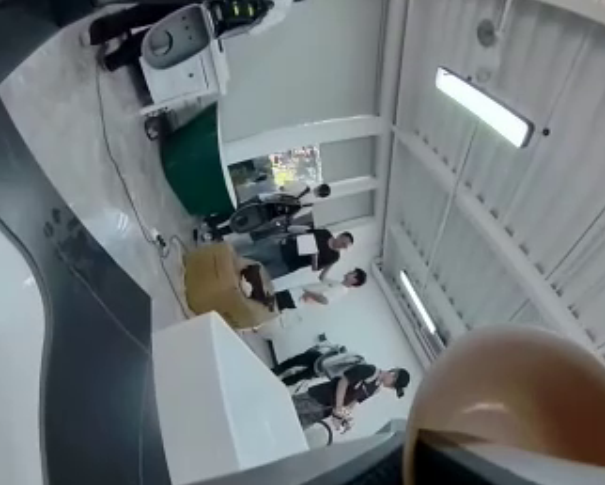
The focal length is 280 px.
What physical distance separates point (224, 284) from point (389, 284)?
3122mm

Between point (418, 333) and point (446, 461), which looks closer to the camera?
point (446, 461)

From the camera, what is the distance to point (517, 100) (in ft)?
5.72

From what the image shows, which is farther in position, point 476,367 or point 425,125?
point 425,125

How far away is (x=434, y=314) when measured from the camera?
3.91 metres

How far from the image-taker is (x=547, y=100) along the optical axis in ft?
4.78

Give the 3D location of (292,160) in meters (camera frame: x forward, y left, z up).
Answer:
(4.205, 0.171, 1.152)

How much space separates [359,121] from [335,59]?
0.91 meters

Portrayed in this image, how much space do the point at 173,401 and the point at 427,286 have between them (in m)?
3.74

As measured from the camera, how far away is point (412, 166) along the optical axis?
148.71 inches

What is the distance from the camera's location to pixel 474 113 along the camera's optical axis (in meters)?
1.93

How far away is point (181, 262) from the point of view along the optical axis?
2804mm

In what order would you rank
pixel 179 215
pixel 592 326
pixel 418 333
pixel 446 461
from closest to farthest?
1. pixel 446 461
2. pixel 592 326
3. pixel 179 215
4. pixel 418 333

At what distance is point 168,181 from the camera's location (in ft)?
9.97

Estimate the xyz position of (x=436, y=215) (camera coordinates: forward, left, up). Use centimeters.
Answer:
(342.6, -169.3, 40.5)

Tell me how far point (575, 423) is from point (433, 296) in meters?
4.20

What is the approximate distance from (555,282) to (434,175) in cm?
183.7

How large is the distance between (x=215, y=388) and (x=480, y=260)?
286.3 centimetres

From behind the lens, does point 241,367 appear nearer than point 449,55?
Yes

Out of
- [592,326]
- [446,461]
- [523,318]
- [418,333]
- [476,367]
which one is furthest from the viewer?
[418,333]

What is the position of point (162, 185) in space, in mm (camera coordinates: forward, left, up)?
(2882, 1360, 563)

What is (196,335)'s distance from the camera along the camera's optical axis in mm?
1235

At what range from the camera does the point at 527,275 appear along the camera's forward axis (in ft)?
6.14
